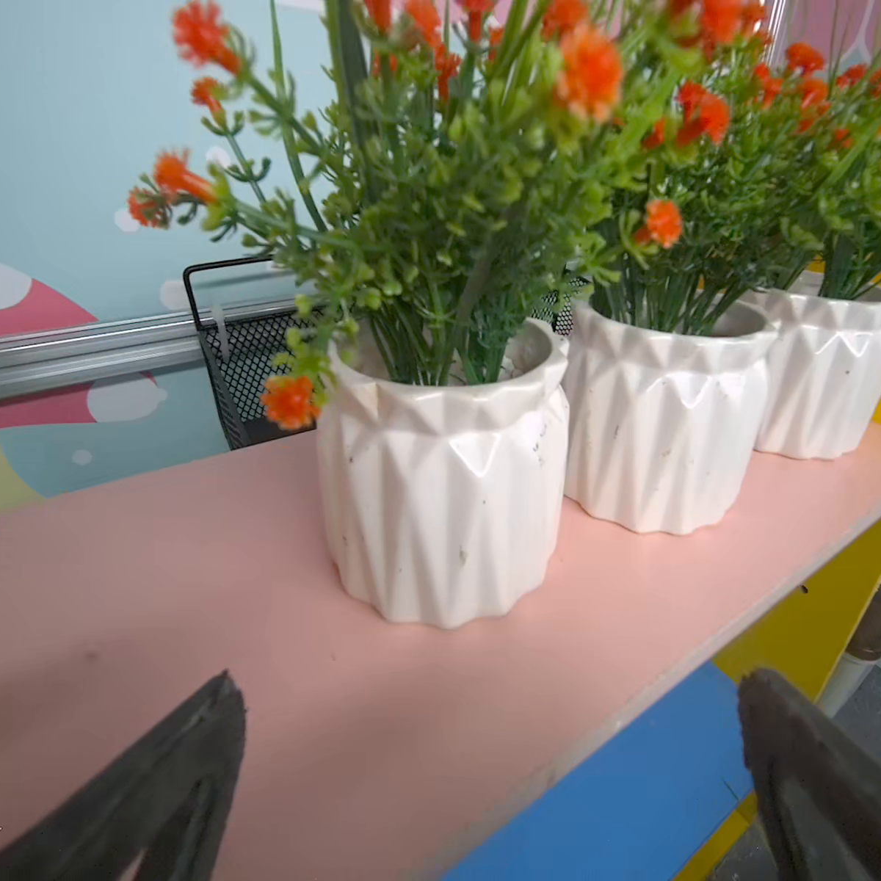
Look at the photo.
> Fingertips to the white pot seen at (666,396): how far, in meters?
around 0.129 m
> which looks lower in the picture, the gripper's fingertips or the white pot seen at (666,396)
the gripper's fingertips
